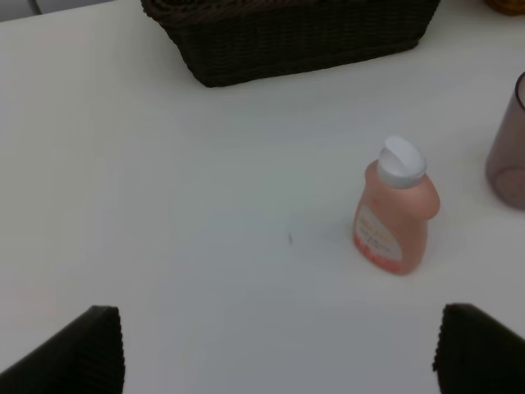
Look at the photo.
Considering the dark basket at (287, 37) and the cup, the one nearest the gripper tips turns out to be the cup.
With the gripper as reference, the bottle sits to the right.
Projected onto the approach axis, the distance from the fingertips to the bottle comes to 18.7cm.
